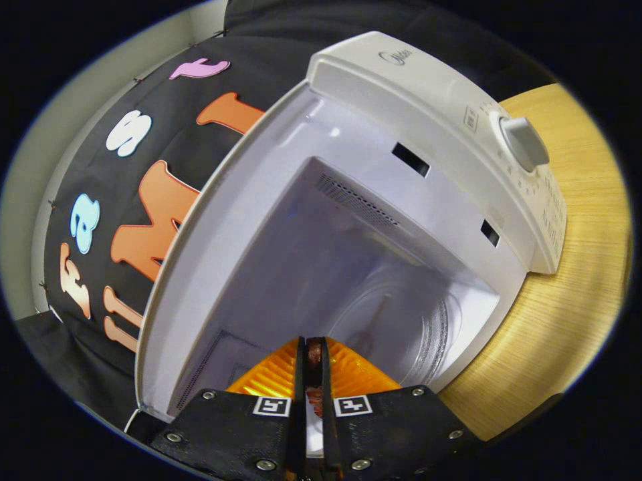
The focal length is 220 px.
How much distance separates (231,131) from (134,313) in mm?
645

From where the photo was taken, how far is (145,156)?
1.331 feet

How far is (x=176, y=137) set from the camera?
420 mm

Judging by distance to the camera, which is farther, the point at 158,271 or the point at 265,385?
the point at 158,271

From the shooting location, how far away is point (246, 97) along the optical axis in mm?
445

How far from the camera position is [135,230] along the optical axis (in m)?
0.41

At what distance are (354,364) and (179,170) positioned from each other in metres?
0.58

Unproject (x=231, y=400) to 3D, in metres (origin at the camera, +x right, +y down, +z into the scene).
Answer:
(-0.032, 0.067, 0.052)

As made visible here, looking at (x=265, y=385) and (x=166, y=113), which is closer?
(x=265, y=385)

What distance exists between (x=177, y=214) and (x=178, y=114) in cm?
35.7

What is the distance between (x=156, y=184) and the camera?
1.374 feet

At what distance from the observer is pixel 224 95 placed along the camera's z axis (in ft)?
1.42

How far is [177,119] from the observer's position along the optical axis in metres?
0.41

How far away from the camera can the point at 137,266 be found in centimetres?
41.7

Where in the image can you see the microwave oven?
(415, 154)

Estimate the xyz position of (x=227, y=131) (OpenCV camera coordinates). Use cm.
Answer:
(-23.7, -32.3, 44.4)
